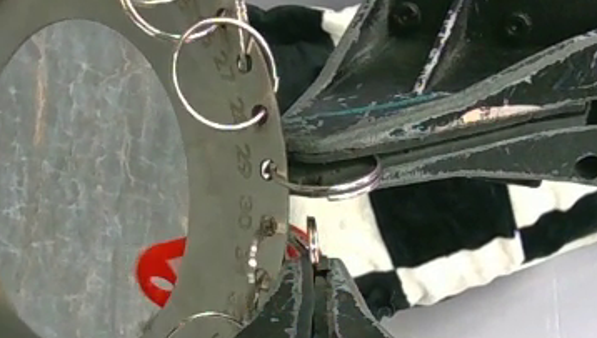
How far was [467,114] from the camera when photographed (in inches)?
6.20

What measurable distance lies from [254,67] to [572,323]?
0.793m

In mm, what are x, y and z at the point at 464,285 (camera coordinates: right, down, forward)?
(177, 125, 758)

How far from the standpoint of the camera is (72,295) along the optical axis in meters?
0.530

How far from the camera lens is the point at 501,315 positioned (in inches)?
34.76

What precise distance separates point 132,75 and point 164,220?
5.10 inches

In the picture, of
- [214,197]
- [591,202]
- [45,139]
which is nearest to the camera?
[214,197]

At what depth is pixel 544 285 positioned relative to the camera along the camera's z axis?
876mm

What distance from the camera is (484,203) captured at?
2.285 ft

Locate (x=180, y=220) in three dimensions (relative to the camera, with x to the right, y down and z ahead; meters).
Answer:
(-0.105, 0.047, 0.651)

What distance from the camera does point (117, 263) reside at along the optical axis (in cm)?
57.4

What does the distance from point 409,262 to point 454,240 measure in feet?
0.163

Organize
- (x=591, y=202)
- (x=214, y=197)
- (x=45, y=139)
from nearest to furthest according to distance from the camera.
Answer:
(x=214, y=197)
(x=45, y=139)
(x=591, y=202)

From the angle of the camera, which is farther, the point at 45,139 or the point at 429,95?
the point at 45,139

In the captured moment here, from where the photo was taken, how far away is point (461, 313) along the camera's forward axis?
2.991ft

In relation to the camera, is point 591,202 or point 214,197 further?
point 591,202

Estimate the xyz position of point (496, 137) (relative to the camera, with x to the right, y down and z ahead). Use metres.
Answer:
(0.045, -0.007, 0.163)

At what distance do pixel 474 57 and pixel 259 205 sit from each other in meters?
0.073

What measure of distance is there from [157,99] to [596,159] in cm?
52.7

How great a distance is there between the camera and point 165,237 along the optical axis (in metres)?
0.633

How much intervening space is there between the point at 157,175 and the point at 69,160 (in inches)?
3.89

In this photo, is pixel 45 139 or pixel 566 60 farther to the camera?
pixel 45 139

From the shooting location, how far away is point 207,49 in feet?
0.485
